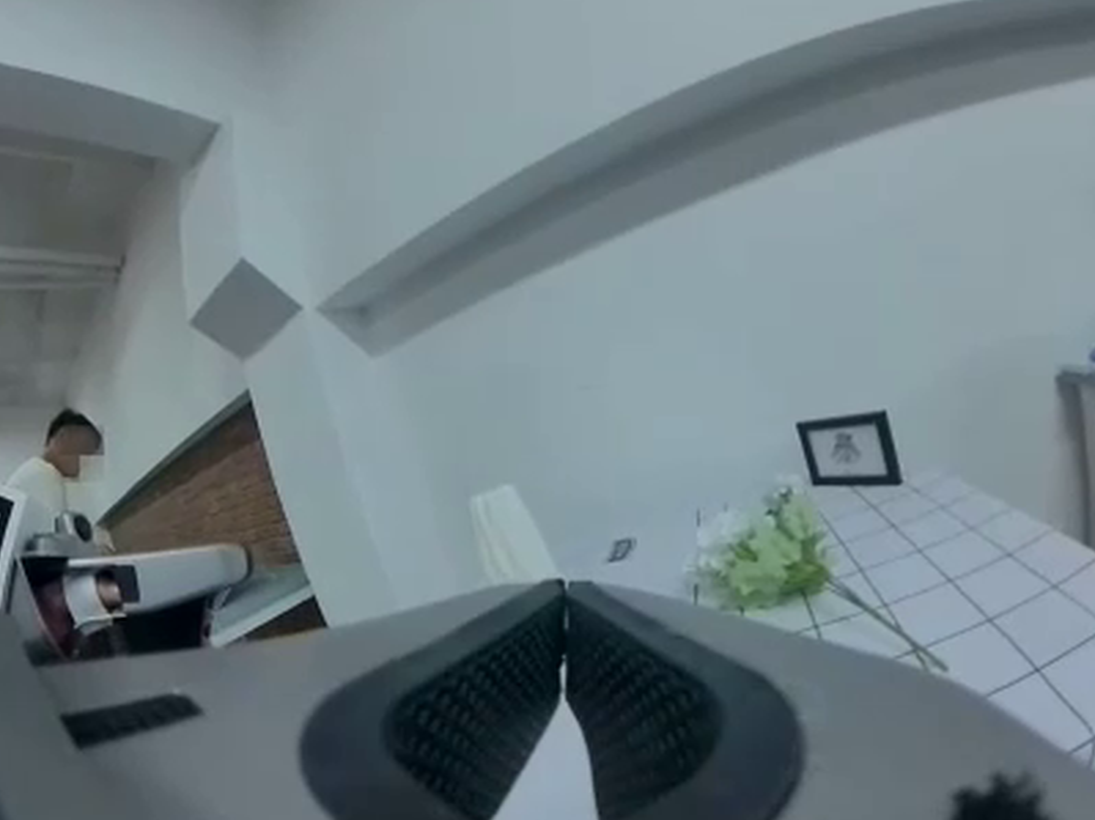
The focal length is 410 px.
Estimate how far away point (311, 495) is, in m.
1.001
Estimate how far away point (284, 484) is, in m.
1.057
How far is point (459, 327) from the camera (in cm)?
99.7
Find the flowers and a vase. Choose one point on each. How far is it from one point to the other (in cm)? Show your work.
Flowers: pixel (761, 560), depth ≈ 36.5 cm
Vase: pixel (509, 530), depth ≈ 37.0 cm
Gap in the image plane ≈ 24.6 cm
Depth gap = 37.0 − 36.5 = 0.5 cm
Total distance = √(gap in the image plane² + depth gap²) = √(24.6² + 0.5²) = 24.6 cm
